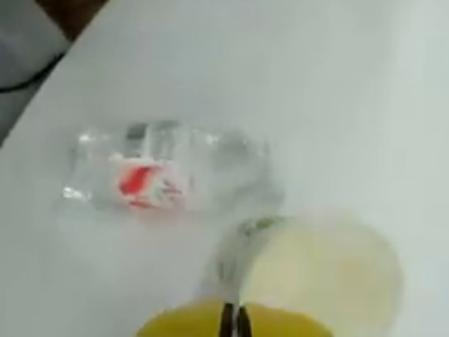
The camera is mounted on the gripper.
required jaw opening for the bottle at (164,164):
5.9 cm.
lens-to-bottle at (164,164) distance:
22.5 cm.
